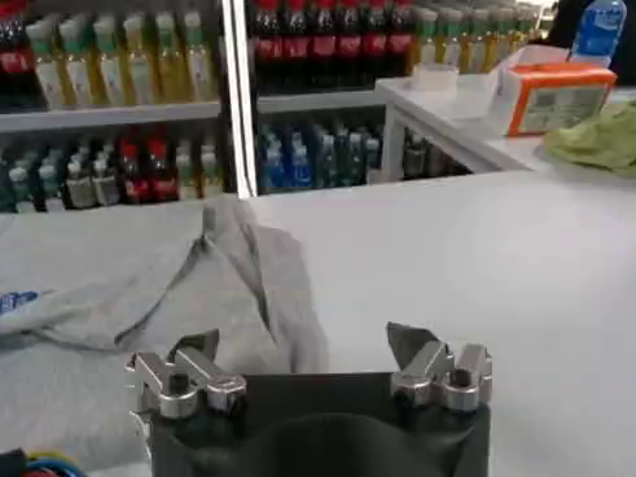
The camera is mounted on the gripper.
Find the real distance, not the image one, between the rumpled sleeve at pixel column 244, row 280 and the spot at column 311, row 211. Use centimetres. Answer in a sentence.
Taking depth into account, the rumpled sleeve at pixel column 244, row 280 and the spot at column 311, row 211 are 12.7 centimeters apart.

So how far away from us is the rumpled sleeve at pixel column 244, row 280 in this picture? Use centimetres. Answer in a sentence.
The estimated depth of the rumpled sleeve at pixel column 244, row 280 from the camera is 33.9 centimeters.

Of the two, the spot at column 621, row 204 and the spot at column 281, row 38, which one is farther back? Answer in a sentence.
From the camera's viewpoint, the farther of the spot at column 621, row 204 and the spot at column 281, row 38 is the spot at column 281, row 38.

Work out how far the spot at column 174, row 68 is from the camera's viewpoint. Use centimetres. Answer in a sentence.
Measured from the camera, the spot at column 174, row 68 is 106.8 centimeters away.

Which of the spot at column 529, row 310 and the spot at column 271, row 75 is at the front, depth-wise? Answer in a sentence.
Between the spot at column 529, row 310 and the spot at column 271, row 75, the one closer to the camera is the spot at column 529, row 310.

